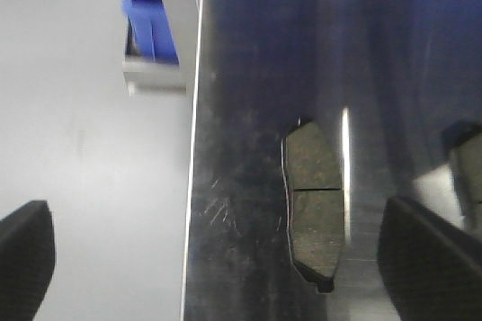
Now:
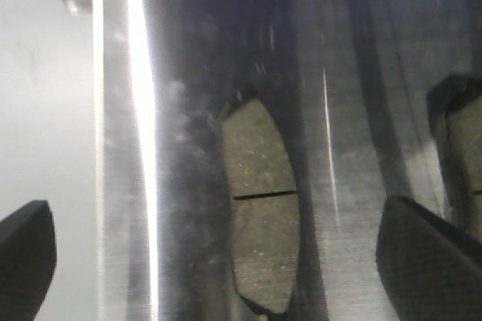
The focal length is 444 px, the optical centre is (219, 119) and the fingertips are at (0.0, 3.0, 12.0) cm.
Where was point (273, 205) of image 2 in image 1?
[324, 197]
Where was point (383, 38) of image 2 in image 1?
[404, 92]
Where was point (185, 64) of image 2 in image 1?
[258, 98]
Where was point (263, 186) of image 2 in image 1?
[317, 182]
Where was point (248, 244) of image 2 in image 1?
[305, 223]
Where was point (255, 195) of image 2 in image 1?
[311, 188]
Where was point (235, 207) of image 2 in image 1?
[295, 196]
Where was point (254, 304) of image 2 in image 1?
[309, 269]
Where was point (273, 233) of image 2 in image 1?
[324, 217]
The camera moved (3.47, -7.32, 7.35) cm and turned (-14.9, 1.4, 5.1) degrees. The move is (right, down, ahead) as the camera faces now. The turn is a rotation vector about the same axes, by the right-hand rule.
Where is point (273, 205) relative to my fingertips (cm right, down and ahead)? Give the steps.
Same point in image 1: (324, 197)
Lens distortion: small
Without the rotation = (324, 197) rotated by (14.9, -1.4, -5.1) degrees = (313, 72)
Disparity in y = 72 − 205 = -133 px
Pixels from centre = 72 − 119 = -47 px
Depth = (focal length × move down − pixels from centre × move ahead) ÷ disparity = (444 × (-7.32) − (-47) × 7.35) ÷ (-133) = (-3250.08 − (-345.45)) ÷ (-133) = -2904.63 ÷ (-133) = 21.8 cm
Right of the camera = (x − centre x) × depth ÷ focal length = (273 − 219) × 21.8 ÷ 444 = 2.7 cm
Down from the camera = (y − centre y) × depth ÷ focal length = (205 − 119) × 21.8 ÷ 444 = 4.2 cm
From the fingertips = (right, down, depth) − fingertips = (2.7, 4.2, 21.8) − (0.0, 3.0, 12.0) = (2.7, 1.2, 9.8) cm
Between the fingers? no
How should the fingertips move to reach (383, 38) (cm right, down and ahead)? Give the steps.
Same point in image 1: (404, 92)
Lens distortion: small
Without the rotation = (404, 92) rotated by (14.9, -1.4, -5.1) degrees = (393, -45)
Disparity in y = -45 − 38 = -83 px
Pixels from centre = -45 − 119 = -164 px
Depth = (focal length × move down − pixels from centre × move ahead) ÷ disparity = (444 × (-7.32) − (-164) × 7.35) ÷ (-83) = (-3250.08 − (-1205.4)) ÷ (-83) = -2044.68 ÷ (-83) = 24.6 cm
Right of the camera = (x − centre x) × depth ÷ focal length = (383 − 219) × 24.6 ÷ 444 = 9.1 cm
Down from the camera = (y − centre y) × depth ÷ focal length = (38 − 119) × 24.6 ÷ 444 = -4.5 cm
From the fingertips = (right, down, depth) − fingertips = (9.1, -4.5, 24.6) − (0.0, 3.0, 12.0) = (9.1, -7.5, 12.6) cm
Between the fingers? no
